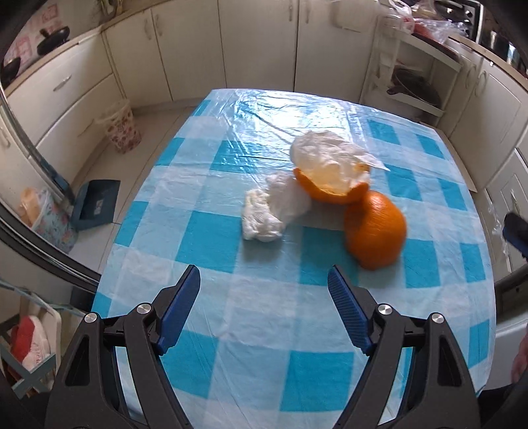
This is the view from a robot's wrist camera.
width of the white tissue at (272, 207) less than 1.4 inches? Reply YES or NO.
=> NO
Hey, in this wrist-cam shot, is the blue-and-white checked cloth at (263, 353) down or up from the white tissue?
=> Down
